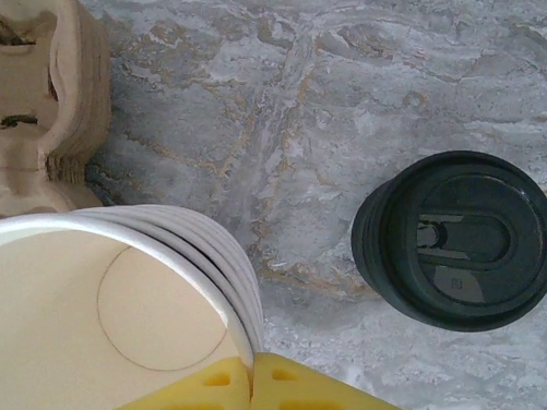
What's the depth to point x=387, y=216 (inches)? 8.4
Which sits closer to the camera, point x=381, y=225 or point x=421, y=137, in this frame? point x=381, y=225
If I'm looking through this camera, how far away is point x=513, y=304 (inches)? 7.9
How far do you reckon point x=189, y=298 is from point x=387, y=216 (inches)? 4.1
Report the point-to-point distance between point x=421, y=137 and point x=378, y=250. Report lengths in inches. 4.6
i need the depth for point x=378, y=250
Report lengths in inches. 8.4
If I'm looking through this camera, how far away is point x=189, y=298 (inches)? 6.5
From where this photo was taken, how far away is point x=336, y=97 (inches)? 11.7
